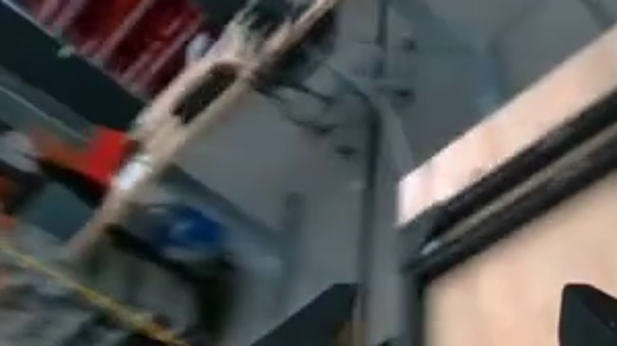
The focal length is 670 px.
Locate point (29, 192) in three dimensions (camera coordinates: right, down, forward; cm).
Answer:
(-96.6, 7.3, 249.6)

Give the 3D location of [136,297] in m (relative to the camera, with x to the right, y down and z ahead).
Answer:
(-0.690, 0.513, 2.828)

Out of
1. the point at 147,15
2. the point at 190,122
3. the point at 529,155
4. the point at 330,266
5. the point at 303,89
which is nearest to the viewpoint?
the point at 529,155

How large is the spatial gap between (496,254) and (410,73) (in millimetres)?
2472

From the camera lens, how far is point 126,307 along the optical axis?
2.76m

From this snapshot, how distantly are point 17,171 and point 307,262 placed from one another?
3.775 feet

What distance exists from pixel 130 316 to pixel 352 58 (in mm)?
1529

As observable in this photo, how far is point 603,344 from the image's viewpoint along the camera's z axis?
0.08m

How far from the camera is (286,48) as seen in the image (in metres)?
1.97

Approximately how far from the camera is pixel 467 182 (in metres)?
0.68

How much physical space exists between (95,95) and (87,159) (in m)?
2.89

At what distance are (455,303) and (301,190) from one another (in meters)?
2.65

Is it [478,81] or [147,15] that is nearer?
[478,81]

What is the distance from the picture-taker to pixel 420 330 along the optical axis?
0.61 metres

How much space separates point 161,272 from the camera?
3013 millimetres

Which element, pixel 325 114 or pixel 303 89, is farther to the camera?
pixel 325 114

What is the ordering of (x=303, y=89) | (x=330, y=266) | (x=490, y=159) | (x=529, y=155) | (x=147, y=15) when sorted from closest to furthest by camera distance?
1. (x=529, y=155)
2. (x=490, y=159)
3. (x=330, y=266)
4. (x=303, y=89)
5. (x=147, y=15)

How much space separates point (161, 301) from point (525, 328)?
2.56 m

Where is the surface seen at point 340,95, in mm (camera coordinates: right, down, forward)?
(160, -361, 3174)

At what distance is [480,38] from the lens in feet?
8.89

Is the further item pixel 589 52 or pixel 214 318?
pixel 214 318

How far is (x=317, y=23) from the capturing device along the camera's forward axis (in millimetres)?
1912

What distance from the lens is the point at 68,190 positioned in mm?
2461
